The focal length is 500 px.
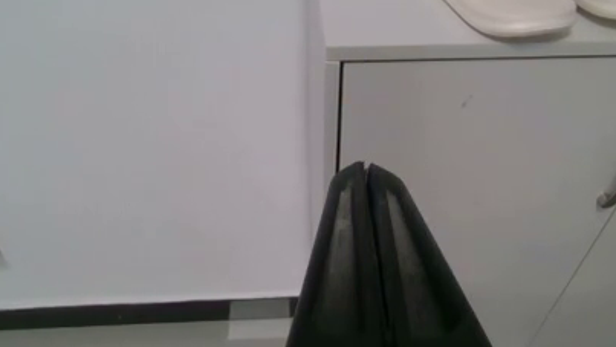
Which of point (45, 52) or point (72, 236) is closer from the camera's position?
point (45, 52)

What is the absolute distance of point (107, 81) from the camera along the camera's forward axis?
56.7 cm

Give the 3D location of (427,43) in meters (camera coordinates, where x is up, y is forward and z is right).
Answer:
(0.068, 0.264, 0.062)

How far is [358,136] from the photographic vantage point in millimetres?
299

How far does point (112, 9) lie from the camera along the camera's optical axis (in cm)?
51.8

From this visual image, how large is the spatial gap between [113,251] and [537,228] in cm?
60.6

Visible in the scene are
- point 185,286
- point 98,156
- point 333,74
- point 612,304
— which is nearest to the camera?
point 333,74

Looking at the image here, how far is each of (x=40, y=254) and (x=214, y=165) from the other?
0.325m

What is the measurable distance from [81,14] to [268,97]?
0.207m

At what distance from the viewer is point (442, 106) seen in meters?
0.291

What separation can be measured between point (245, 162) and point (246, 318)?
0.360 metres

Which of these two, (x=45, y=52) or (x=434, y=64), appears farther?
(x=45, y=52)

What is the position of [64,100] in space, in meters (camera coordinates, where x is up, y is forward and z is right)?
(0.082, 0.579, -0.276)

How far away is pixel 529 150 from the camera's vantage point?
32.3cm

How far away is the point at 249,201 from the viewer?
69.4 centimetres

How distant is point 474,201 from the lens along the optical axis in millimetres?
350

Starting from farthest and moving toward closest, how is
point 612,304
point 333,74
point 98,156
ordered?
point 98,156 → point 612,304 → point 333,74

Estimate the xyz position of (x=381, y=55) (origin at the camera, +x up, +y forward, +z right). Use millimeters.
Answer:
(62, 265, 38)

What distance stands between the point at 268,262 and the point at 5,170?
38.2cm

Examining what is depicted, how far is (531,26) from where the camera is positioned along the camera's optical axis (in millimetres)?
264

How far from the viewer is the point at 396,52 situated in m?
0.265

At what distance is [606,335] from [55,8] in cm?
66.9

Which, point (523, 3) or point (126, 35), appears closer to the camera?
point (523, 3)
